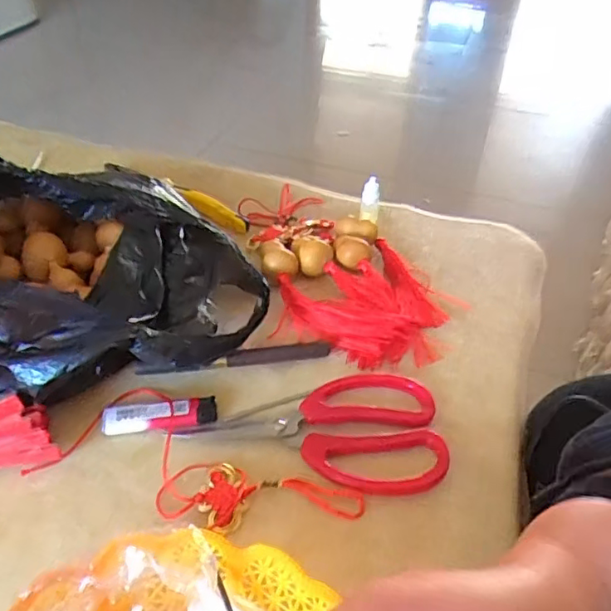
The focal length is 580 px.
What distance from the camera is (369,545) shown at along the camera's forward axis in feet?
1.181

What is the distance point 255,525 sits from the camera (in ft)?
1.193

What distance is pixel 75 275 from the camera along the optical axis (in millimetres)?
476

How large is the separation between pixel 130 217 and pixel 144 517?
24.5 centimetres

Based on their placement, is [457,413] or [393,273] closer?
[457,413]

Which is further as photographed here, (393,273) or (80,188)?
(393,273)

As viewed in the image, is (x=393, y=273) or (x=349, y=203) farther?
(x=349, y=203)

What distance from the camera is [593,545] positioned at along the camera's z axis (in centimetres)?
23.1

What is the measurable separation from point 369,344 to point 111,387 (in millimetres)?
207

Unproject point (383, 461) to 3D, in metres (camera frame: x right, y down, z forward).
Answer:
(0.054, 0.110, 0.406)

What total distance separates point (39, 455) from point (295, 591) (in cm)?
19.7

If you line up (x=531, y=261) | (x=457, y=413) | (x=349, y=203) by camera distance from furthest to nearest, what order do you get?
(x=349, y=203) > (x=531, y=261) > (x=457, y=413)

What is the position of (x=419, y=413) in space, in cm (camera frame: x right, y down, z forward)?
(8.4, 8.0, 42.8)

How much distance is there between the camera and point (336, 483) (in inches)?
15.08

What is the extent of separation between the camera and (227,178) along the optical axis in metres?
0.700

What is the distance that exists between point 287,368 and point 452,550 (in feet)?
0.586

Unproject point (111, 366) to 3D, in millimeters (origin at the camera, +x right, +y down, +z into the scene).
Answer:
(-150, 47, 445)

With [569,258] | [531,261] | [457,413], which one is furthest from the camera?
[569,258]

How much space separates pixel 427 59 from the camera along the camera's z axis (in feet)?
8.041

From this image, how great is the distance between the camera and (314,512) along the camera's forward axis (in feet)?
1.219

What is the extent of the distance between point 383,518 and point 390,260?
0.865ft

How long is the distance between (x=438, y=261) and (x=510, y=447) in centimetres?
21.5

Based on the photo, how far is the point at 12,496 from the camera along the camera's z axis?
1.234 feet
